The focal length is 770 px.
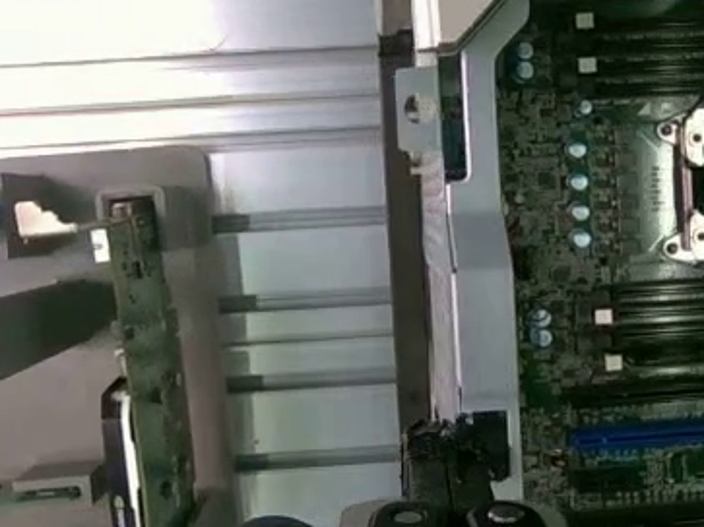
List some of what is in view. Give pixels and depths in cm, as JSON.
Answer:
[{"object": "gpu", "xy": [154, 372], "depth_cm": 32.6}]

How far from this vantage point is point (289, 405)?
15.18 inches

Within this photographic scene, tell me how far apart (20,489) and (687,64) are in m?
0.37

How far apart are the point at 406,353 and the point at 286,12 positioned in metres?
0.17

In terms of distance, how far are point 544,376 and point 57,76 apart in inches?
10.88

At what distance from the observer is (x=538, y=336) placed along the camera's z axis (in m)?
0.35

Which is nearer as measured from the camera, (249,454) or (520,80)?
(520,80)

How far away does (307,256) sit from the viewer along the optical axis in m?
0.38

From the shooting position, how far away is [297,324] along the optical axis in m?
0.38

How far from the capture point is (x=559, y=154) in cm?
35.1

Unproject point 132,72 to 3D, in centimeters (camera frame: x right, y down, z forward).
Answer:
(-10.6, -9.3, 37.6)

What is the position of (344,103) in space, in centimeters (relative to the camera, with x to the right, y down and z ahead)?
(-0.3, -7.8, 37.2)

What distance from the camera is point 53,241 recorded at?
37.3cm

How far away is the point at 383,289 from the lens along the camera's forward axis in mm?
378

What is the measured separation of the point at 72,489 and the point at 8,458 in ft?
0.15

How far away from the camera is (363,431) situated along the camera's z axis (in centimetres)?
38.4

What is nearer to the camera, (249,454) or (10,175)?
(10,175)

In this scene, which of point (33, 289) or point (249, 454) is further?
point (249, 454)
